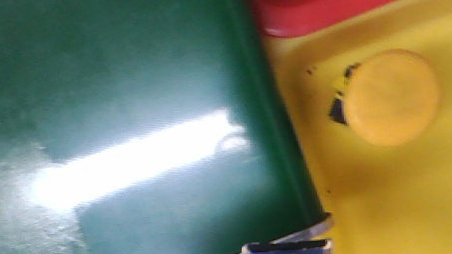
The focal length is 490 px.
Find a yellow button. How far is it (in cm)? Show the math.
Location: (393, 94)
Opposite edges: (344, 97), (439, 97)
Size in the image = 439 - 344 = 95 px
Physical size ≈ 3.7 cm
Depth = focal length * physical size / size in the image = 490 * 3.7 / 95 = 19.1 cm
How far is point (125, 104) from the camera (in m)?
0.205
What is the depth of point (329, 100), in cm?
26.7
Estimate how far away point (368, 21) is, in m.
0.240
